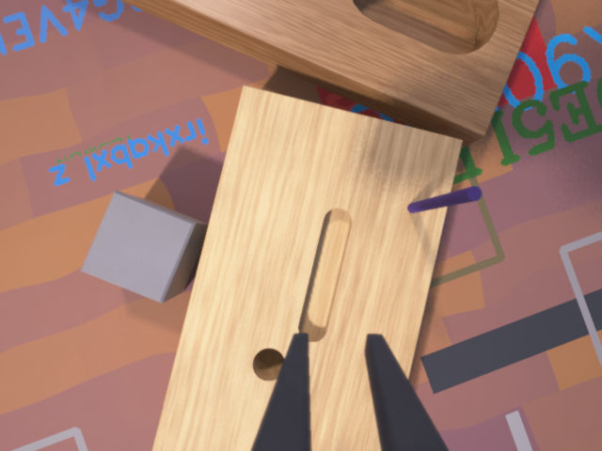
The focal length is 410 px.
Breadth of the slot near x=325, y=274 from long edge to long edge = 1.2cm
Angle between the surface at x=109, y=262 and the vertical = 90°
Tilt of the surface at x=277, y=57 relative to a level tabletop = 90°
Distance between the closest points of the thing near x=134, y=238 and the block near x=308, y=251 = 0.4cm
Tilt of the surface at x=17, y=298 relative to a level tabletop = 0°
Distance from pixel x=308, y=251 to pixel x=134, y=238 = 7.0cm
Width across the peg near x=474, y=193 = 0.4cm
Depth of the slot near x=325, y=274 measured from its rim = 0.7cm
